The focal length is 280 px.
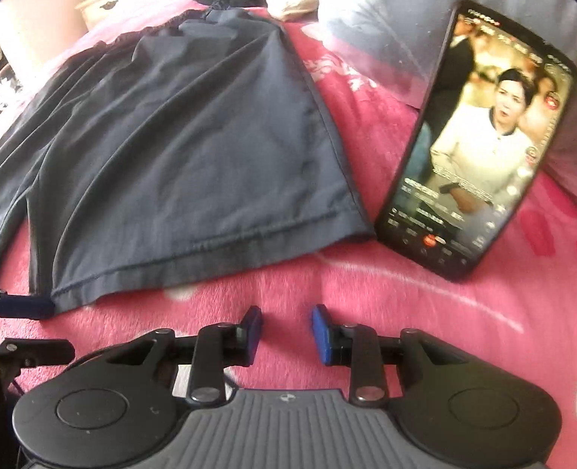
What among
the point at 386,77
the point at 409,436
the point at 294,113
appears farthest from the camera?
the point at 294,113

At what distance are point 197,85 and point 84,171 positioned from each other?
13.4cm

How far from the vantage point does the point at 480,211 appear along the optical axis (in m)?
0.122

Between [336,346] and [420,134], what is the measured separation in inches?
4.19

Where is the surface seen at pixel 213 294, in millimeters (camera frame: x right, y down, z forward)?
(-42, 34, 152)

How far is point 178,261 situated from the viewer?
0.159 m

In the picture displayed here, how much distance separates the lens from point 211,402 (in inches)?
1.99

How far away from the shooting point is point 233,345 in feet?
0.287

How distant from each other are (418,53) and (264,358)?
0.645 ft

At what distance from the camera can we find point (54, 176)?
200mm

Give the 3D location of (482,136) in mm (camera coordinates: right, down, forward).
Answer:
(93, -48, 105)

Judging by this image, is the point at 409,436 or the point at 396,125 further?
the point at 396,125

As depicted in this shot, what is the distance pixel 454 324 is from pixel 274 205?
13.0 cm

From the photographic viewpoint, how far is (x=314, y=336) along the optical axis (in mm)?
129

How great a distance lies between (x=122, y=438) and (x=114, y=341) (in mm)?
134

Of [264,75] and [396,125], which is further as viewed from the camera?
[264,75]

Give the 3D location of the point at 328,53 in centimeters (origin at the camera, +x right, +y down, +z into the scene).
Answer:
(4.4, -20.2, 26.4)

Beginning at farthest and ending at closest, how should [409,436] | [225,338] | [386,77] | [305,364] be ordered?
[386,77]
[305,364]
[225,338]
[409,436]

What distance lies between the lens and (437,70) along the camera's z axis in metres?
0.102

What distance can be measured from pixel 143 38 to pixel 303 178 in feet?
1.171

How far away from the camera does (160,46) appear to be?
289 mm

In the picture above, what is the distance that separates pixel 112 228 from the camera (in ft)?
0.569

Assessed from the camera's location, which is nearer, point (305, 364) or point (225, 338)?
point (225, 338)
